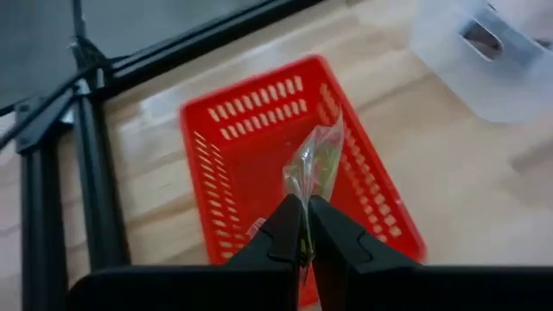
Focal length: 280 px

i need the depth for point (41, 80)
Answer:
155.9 cm
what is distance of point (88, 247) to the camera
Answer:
21.6 cm
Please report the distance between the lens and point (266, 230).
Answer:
7.5 cm
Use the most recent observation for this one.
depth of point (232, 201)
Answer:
22.2 cm
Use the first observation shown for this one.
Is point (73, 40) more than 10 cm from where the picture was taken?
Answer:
Yes
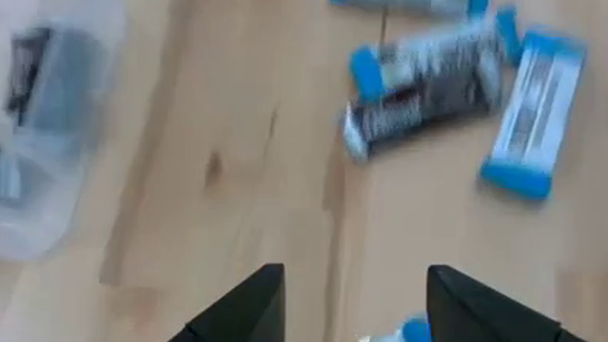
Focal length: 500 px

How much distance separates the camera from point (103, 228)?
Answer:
26.3 cm
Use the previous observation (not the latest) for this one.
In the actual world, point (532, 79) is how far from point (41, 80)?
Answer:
207.5 cm
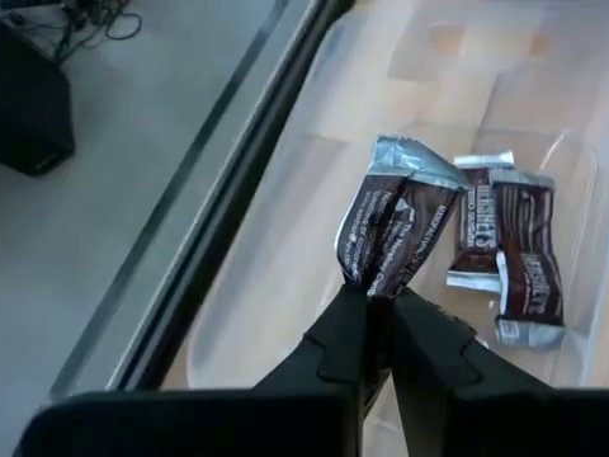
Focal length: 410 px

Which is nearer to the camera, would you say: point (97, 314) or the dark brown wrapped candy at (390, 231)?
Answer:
The dark brown wrapped candy at (390, 231)
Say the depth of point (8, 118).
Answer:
175.2 cm
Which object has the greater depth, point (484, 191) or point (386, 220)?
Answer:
Point (484, 191)
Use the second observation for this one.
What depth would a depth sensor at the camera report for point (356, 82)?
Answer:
27.9 cm
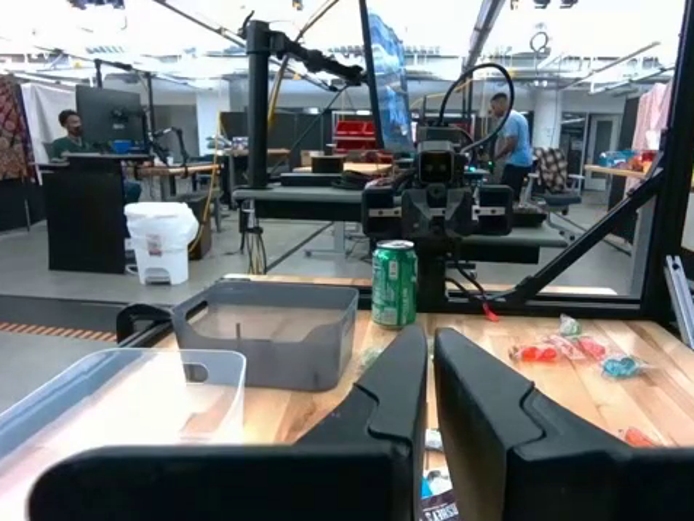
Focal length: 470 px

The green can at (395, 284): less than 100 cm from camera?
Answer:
Yes
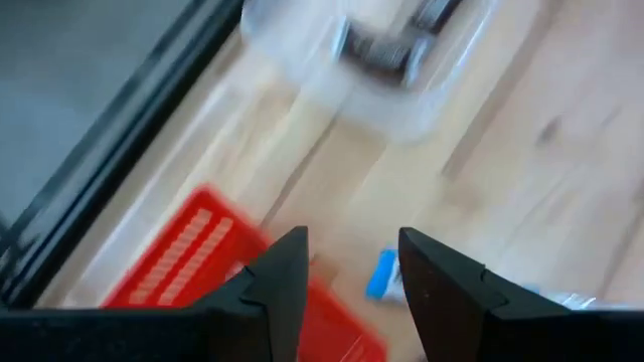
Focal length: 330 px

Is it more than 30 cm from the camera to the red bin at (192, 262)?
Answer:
No
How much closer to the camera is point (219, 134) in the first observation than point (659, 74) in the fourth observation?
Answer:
384.6 cm
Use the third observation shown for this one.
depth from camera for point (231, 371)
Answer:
24.7 cm
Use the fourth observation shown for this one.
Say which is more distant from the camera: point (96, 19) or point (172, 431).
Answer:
Point (96, 19)
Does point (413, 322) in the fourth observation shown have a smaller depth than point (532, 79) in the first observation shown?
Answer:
No
